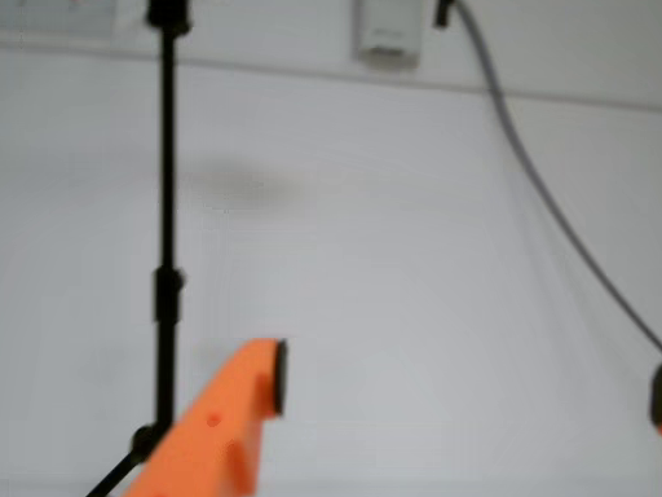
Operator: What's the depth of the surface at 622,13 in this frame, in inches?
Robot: 18.9
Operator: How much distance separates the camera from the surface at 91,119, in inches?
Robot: 15.8
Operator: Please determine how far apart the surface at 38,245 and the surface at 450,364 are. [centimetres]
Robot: 40.8
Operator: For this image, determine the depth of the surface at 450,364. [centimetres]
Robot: 45.5
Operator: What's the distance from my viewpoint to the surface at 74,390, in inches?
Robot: 15.7
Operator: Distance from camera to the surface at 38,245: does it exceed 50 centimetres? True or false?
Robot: false
